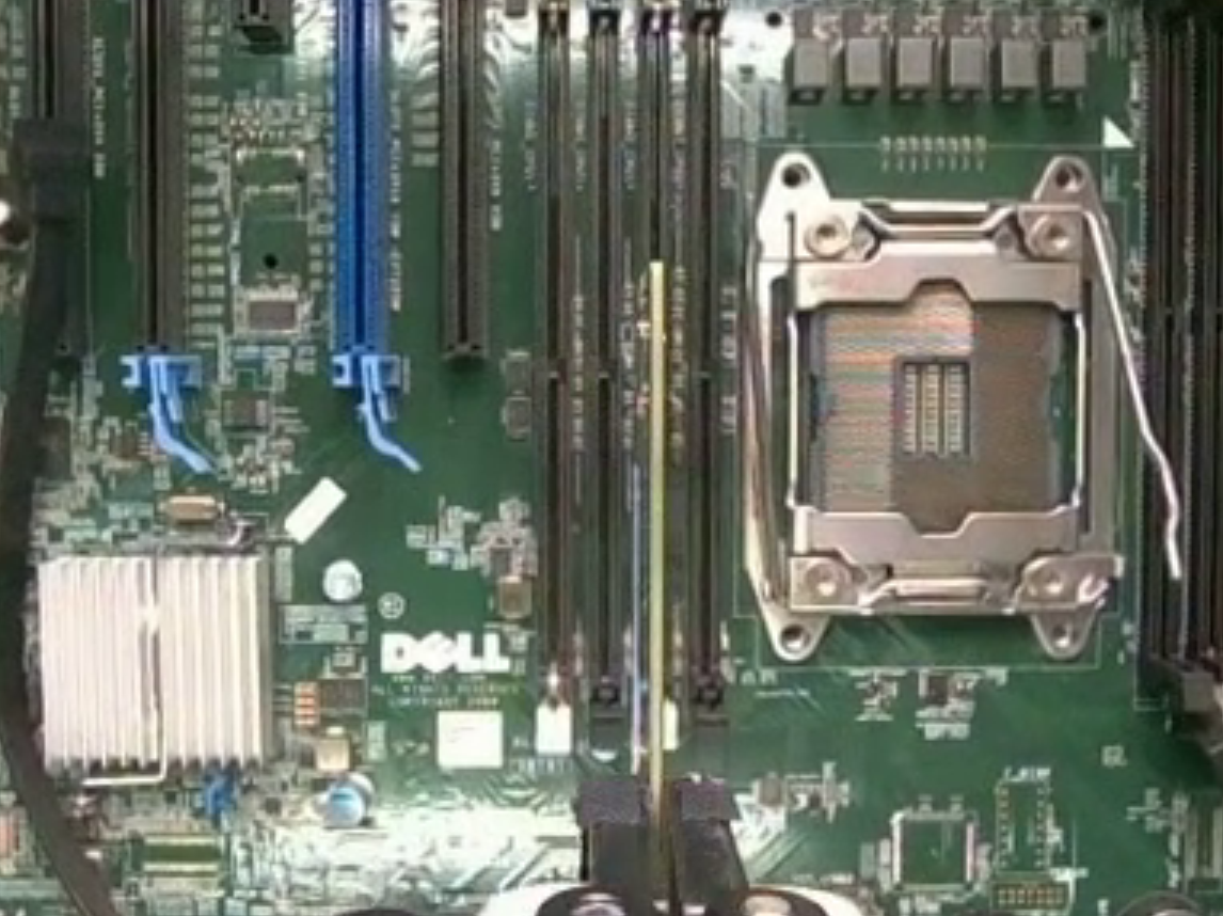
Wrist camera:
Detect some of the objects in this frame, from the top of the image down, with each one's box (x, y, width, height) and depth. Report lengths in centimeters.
1. silver CPU socket: [743, 154, 387, 506]; 25.7 cm
2. silver heatsink: [38, 554, 234, 218]; 25.1 cm

